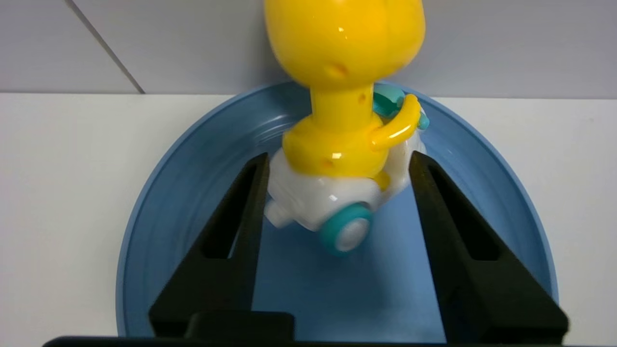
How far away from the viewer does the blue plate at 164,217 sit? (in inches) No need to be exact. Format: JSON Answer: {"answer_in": 7}
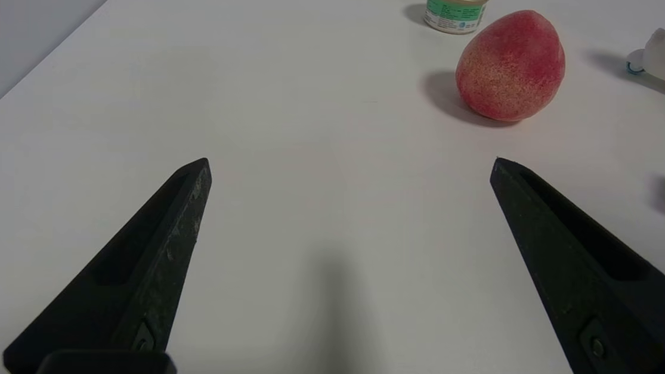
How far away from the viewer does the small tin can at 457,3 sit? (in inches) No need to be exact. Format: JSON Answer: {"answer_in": 15}
